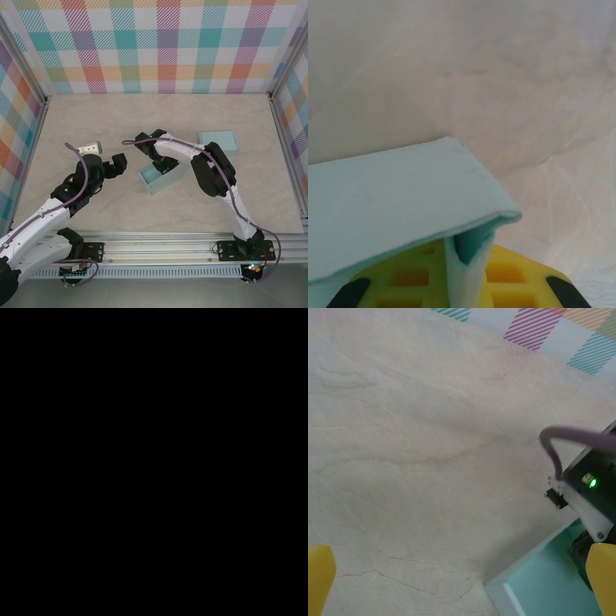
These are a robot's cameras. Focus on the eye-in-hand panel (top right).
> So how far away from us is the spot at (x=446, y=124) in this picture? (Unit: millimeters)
I'd say 73 mm.
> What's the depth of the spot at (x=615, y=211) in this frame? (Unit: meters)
Roughly 0.148 m from the viewpoint.
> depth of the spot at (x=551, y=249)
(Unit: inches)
5.2 in from the camera.
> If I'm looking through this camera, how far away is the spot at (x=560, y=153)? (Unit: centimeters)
Approximately 10.2 cm.
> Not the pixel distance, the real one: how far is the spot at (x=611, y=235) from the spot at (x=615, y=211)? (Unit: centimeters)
The distance is about 2.2 cm.
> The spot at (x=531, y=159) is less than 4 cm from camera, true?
nope
